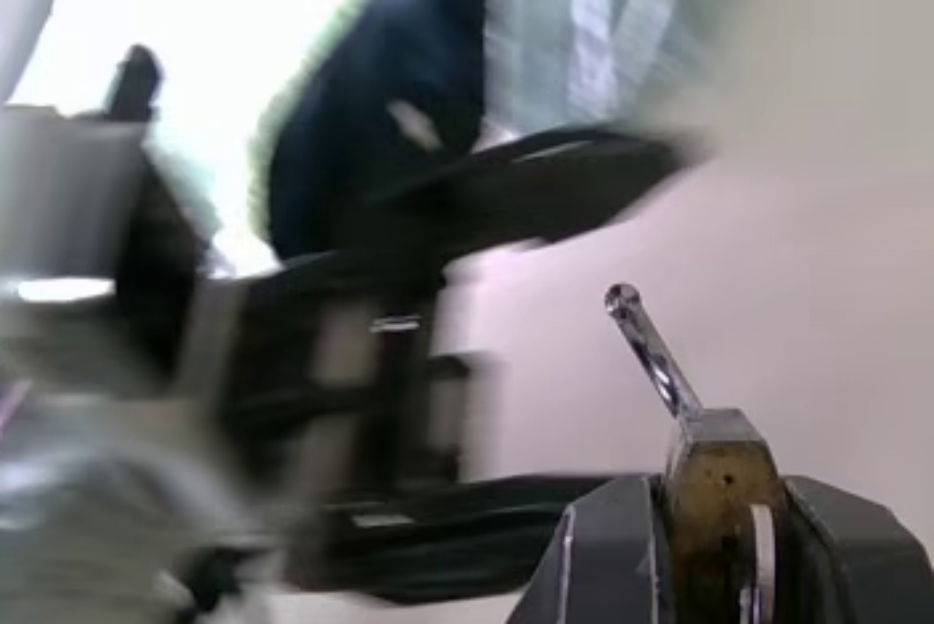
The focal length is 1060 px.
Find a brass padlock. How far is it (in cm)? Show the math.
Position in the image: (723, 564)
Edges: (661, 505), (783, 481)
Span in the image = sqrt((783 - 661)^2 + (505 - 481)^2) = 124 px
Actual span: about 1.1 cm
Depth = focal length * actual span / span in the image = 1060 * 1.1 / 124 = 9.4 cm
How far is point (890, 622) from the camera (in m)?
0.071
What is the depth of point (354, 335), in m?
0.210
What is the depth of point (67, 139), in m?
0.170
